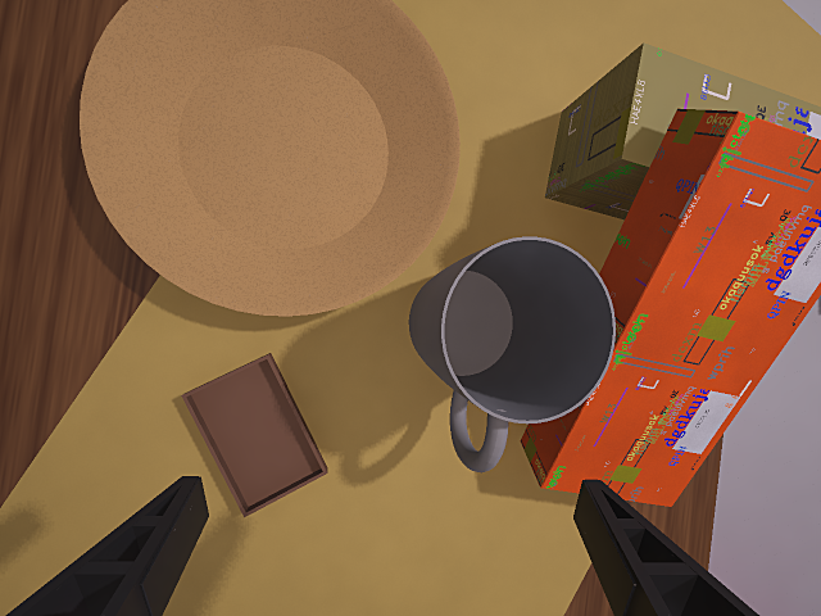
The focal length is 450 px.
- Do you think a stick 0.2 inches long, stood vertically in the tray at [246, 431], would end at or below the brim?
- yes
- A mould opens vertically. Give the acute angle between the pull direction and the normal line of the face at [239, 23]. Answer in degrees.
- approx. 29°
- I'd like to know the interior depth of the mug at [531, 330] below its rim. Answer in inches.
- approx. 3.9 inches
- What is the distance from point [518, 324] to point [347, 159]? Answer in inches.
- approx. 5.9 inches
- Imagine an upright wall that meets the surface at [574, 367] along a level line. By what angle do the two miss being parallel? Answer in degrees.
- approx. 1°
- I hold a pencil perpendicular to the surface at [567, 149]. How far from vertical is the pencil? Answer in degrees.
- approx. 90°
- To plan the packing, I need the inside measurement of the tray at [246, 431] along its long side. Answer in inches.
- approx. 3.0 inches
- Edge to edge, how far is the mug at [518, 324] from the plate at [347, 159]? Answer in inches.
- approx. 0.6 inches
